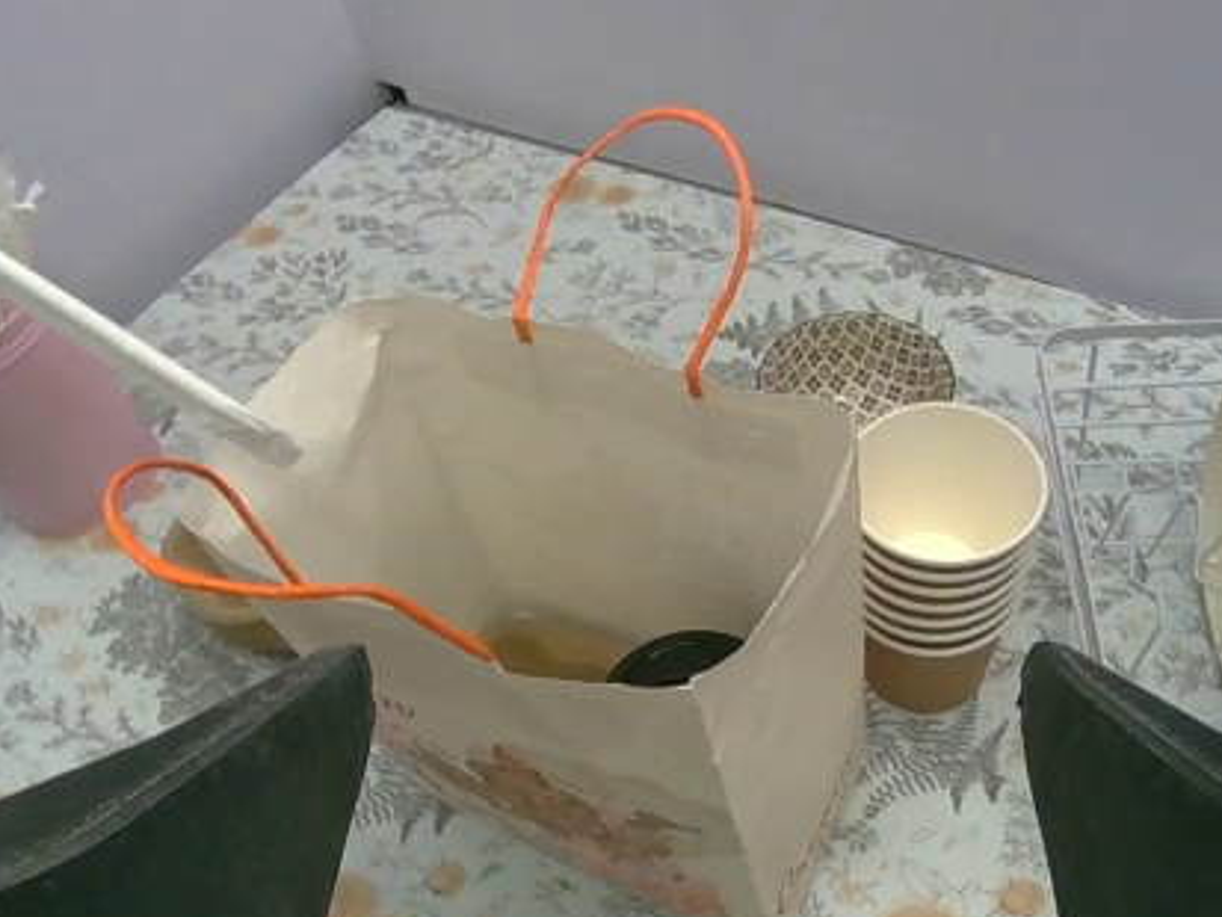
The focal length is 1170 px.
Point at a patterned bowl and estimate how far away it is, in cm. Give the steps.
Pixel: (868, 362)
Endpoints: (778, 338), (952, 396)
Apparent size = √((952 − 778)² + (396 − 338)²) = 183 px
Actual size ≈ 11.4 cm
Distance from the camera = focal length × actual size / apparent size = 1170 × 11.4 / 183 = 72.9 cm
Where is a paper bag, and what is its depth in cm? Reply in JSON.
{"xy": [495, 468], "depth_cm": 52.9}
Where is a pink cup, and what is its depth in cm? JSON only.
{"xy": [34, 409], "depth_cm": 69.9}
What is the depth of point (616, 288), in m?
0.863
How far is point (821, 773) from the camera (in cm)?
49.3
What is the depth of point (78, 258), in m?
0.890
